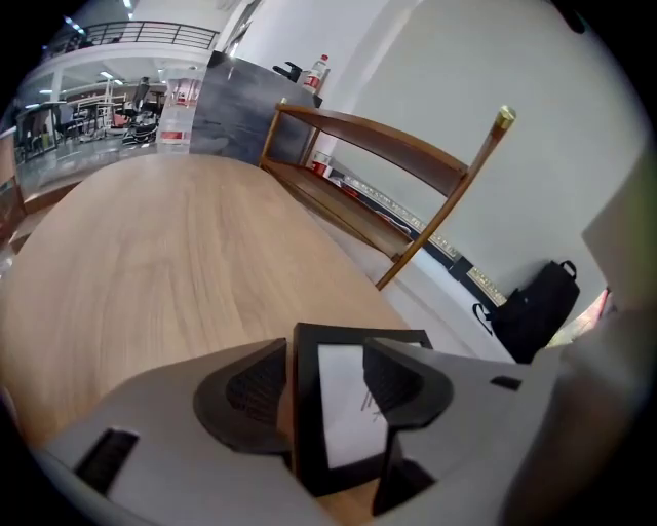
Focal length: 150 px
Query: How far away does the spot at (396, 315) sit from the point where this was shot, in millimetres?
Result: Around 192 millimetres.
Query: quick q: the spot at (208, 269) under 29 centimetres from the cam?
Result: Yes.
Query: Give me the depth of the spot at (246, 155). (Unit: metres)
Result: About 0.532 metres.
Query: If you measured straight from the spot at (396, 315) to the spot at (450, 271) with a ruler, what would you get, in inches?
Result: Around 29.1 inches, point to point.
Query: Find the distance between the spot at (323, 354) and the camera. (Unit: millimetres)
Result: Close to 102 millimetres.
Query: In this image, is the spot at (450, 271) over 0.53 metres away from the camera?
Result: Yes.
